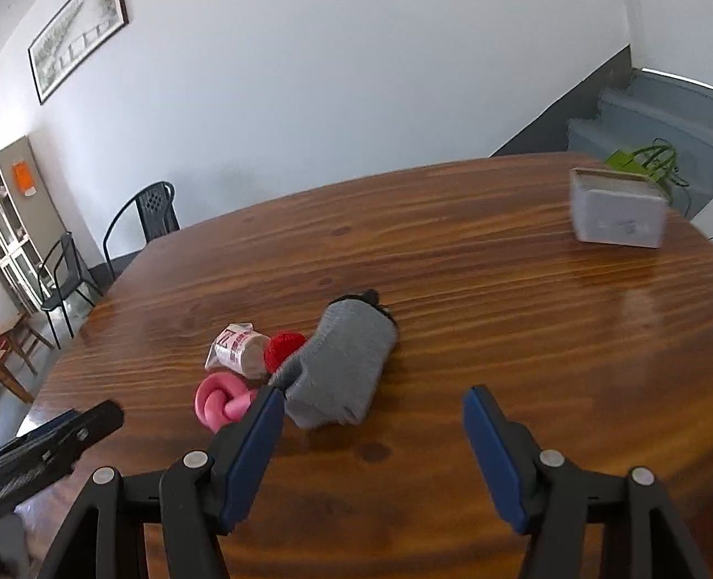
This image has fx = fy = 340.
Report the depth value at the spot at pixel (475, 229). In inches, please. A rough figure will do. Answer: 15 in
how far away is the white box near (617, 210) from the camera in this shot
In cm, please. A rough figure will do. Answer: 26 cm
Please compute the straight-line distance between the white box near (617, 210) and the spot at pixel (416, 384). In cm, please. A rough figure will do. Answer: 27 cm
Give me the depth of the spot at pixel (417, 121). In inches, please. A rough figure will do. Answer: 61 in
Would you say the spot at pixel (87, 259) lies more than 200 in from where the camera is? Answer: No
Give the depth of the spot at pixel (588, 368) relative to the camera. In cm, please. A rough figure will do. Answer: 19 cm
